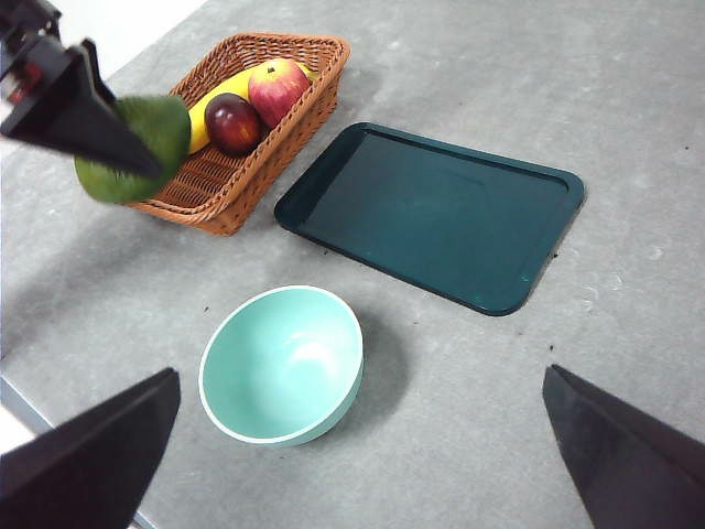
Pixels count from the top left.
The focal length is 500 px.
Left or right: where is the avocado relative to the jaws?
left
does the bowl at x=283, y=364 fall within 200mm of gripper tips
no
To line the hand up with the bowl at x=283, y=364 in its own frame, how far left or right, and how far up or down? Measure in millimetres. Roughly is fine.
left 63 / down 150
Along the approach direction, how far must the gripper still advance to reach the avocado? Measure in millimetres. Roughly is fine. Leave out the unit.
246
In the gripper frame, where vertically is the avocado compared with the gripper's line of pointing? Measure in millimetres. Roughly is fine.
up 38
